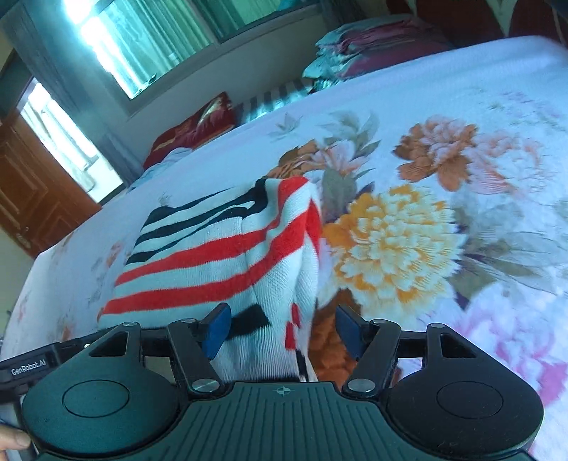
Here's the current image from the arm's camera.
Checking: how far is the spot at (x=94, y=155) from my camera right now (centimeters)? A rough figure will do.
317 centimeters

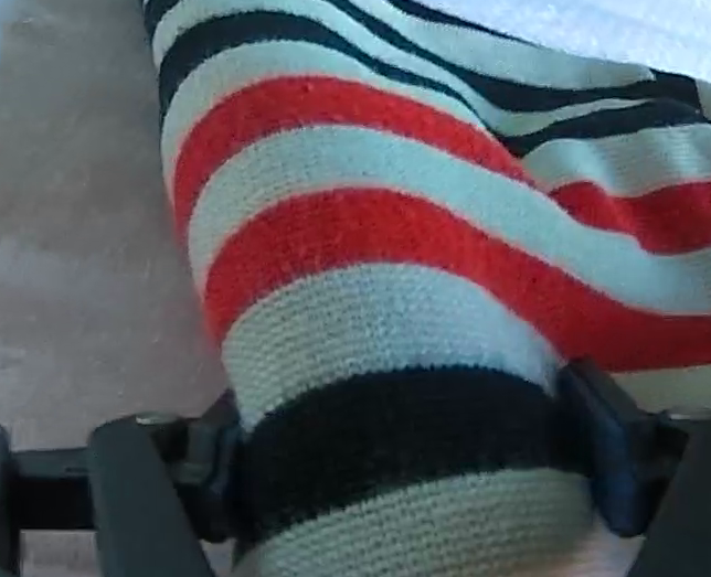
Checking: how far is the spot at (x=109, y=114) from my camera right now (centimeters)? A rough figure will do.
22 centimeters

